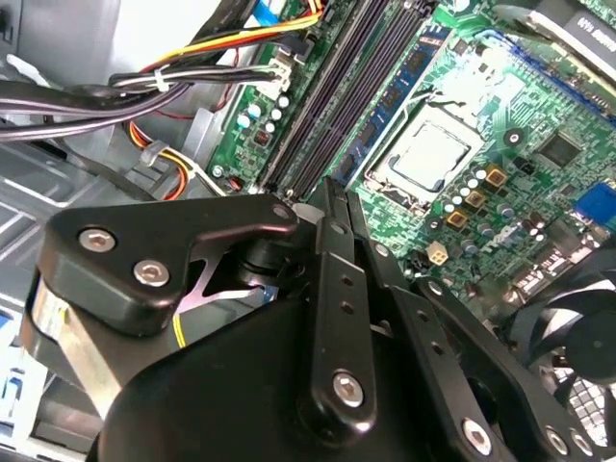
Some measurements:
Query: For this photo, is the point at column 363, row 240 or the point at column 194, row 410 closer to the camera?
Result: The point at column 194, row 410.
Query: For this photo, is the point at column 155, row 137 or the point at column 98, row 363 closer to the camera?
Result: The point at column 98, row 363.
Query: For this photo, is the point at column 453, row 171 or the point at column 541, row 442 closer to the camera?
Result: The point at column 541, row 442.
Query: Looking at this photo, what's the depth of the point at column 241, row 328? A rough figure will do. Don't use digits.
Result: Seventy-six millimetres.
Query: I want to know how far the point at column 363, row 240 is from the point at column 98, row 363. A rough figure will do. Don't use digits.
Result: Ninety-four millimetres.
